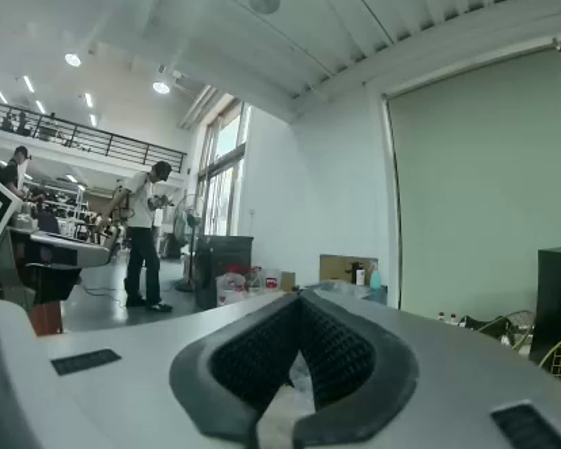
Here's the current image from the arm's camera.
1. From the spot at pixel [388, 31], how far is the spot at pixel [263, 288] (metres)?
2.73 m
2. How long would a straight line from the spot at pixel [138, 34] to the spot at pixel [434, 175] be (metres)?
2.80 m
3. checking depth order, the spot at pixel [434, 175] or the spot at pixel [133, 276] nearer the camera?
the spot at pixel [434, 175]
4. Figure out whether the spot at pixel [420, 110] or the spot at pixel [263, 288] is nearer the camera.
the spot at pixel [420, 110]
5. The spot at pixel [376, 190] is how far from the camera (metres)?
1.60 m
